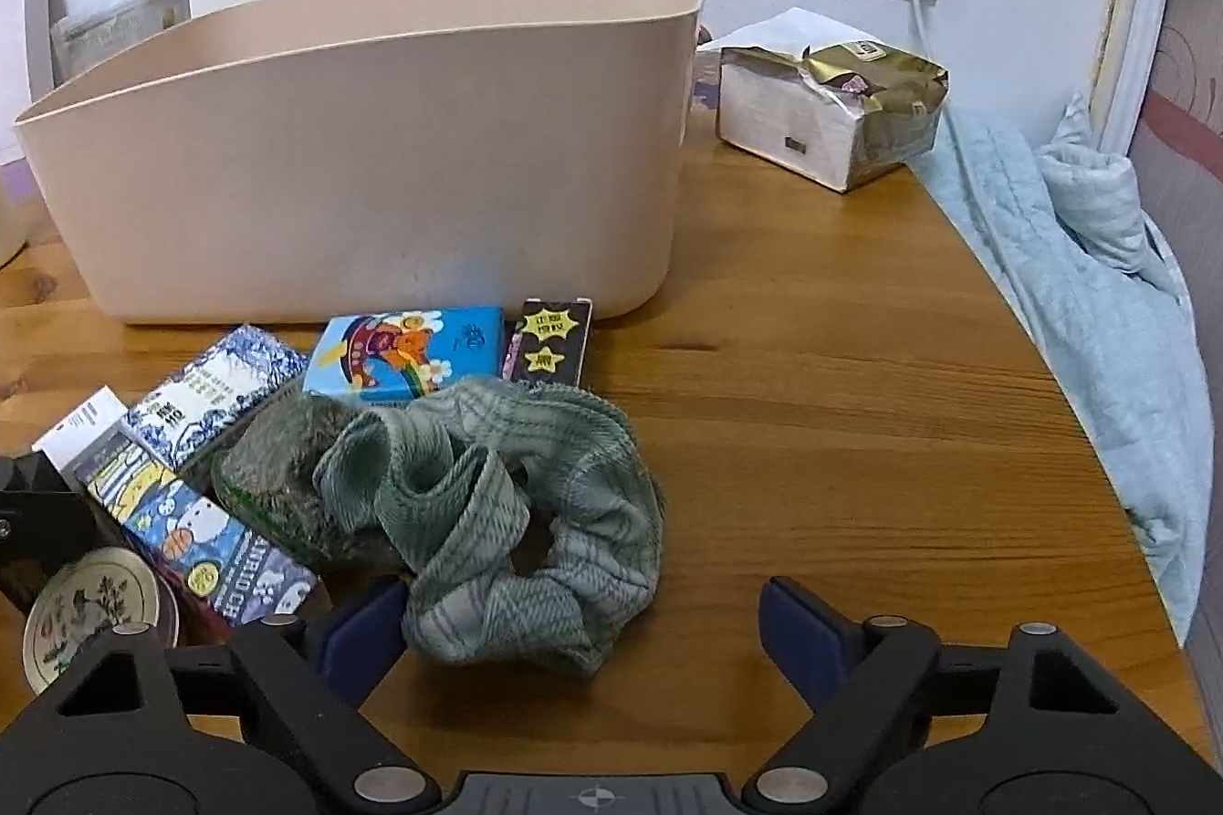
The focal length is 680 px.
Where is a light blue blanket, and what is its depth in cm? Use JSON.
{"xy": [1101, 279], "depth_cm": 38.6}
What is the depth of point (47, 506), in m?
0.145
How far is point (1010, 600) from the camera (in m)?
0.172
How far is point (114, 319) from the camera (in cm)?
28.2
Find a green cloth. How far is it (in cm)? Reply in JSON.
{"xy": [421, 473], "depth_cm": 14.9}
